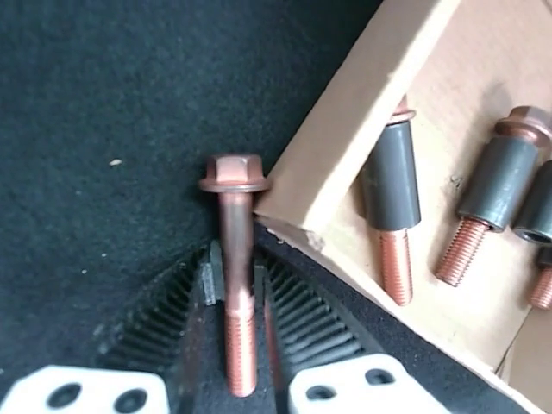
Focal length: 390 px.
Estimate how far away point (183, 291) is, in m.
0.096
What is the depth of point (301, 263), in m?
0.141
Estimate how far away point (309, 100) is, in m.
0.125
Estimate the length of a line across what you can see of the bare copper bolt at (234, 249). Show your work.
True span: about 7.8 cm
Opposite edges: (234, 154), (234, 394)
Span in pixels = 394 - 154 = 240 px
